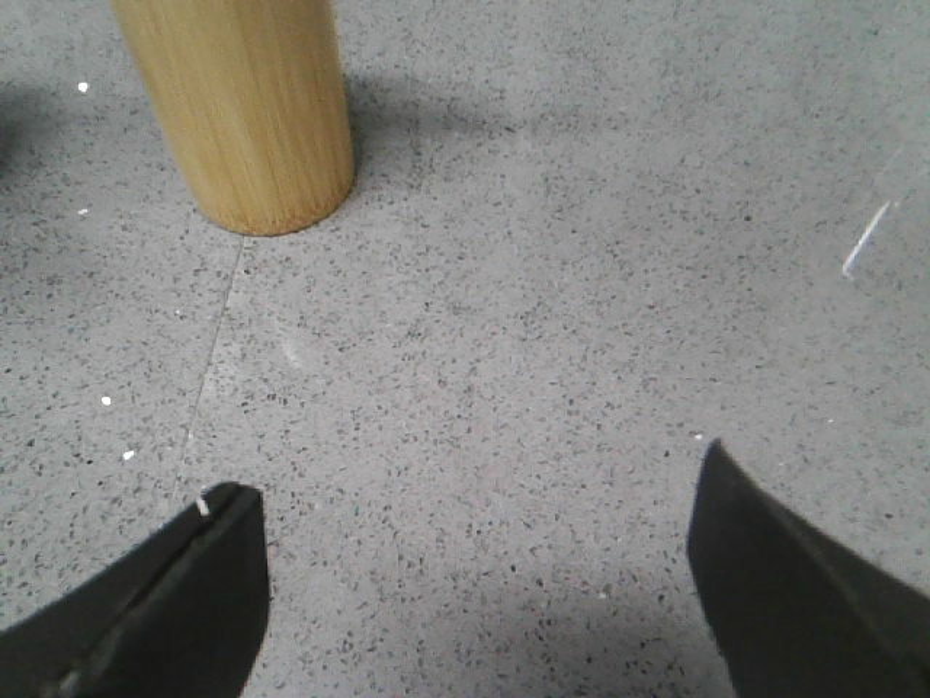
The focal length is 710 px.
is the yellow-brown bamboo holder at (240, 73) more right than the gripper fingers
Write 1 for yes and 0 for no. 0
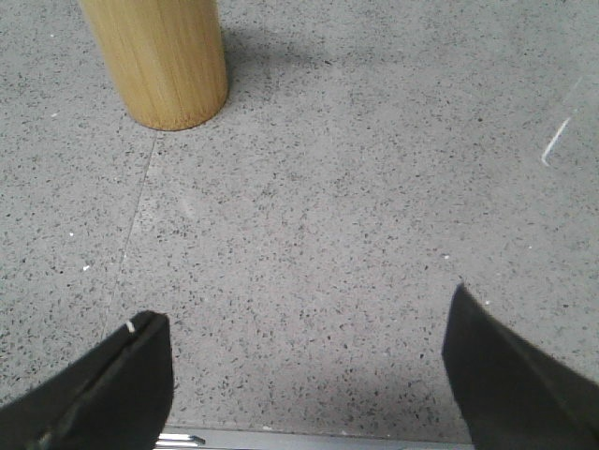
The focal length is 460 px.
is the yellow-brown bamboo holder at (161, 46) more right than the gripper fingers
Write 1 for yes and 0 for no. 0
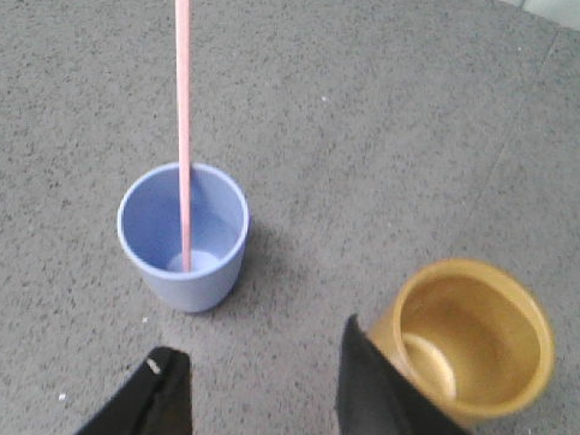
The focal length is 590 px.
is the pink chopstick more right than the gripper fingers
Write 1 for yes and 0 for no. 0
